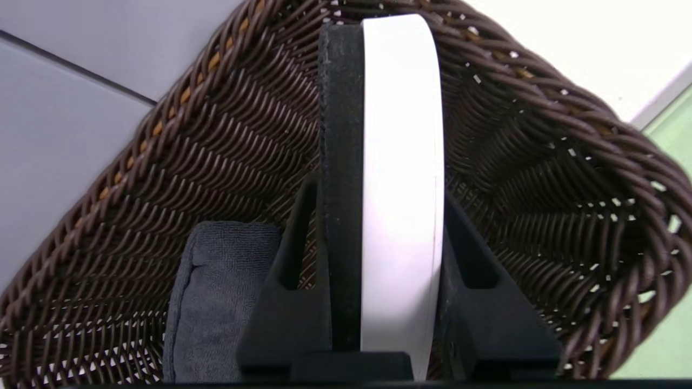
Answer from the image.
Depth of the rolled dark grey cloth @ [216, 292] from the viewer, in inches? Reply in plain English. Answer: From the lens, the rolled dark grey cloth @ [216, 292] is about 7.6 in away.
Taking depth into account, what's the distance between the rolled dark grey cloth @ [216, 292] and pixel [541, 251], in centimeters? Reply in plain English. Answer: The straight-line distance between the rolled dark grey cloth @ [216, 292] and pixel [541, 251] is 16.7 cm.
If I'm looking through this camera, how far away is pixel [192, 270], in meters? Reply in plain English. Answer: Pixel [192, 270] is at a depth of 0.200 m.
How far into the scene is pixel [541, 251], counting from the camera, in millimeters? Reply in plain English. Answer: From where the picture was taken, pixel [541, 251] is about 160 mm away.
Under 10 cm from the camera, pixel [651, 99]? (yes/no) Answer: no
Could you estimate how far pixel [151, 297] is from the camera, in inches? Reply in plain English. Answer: Pixel [151, 297] sits 9.4 in from the camera.
